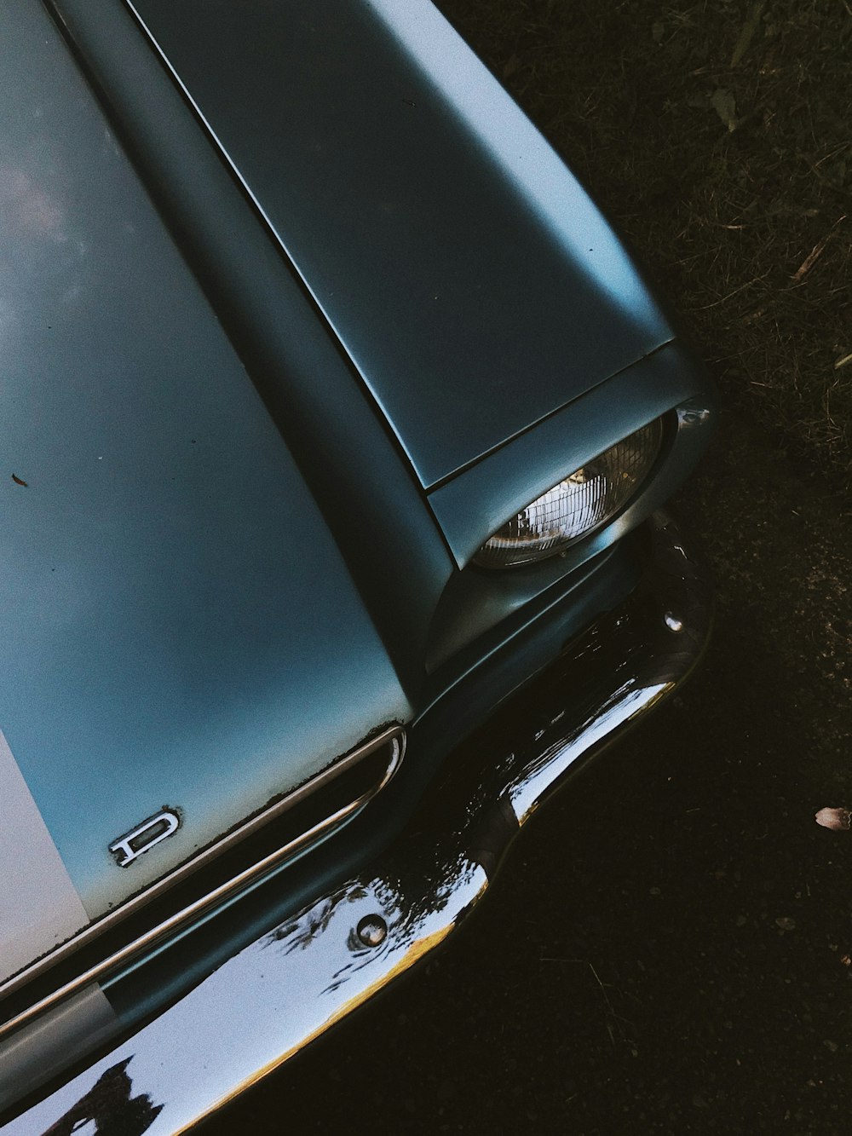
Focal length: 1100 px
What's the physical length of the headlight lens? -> 177mm
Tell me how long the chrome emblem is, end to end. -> 53mm
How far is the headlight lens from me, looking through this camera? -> 890mm
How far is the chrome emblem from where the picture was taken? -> 763mm
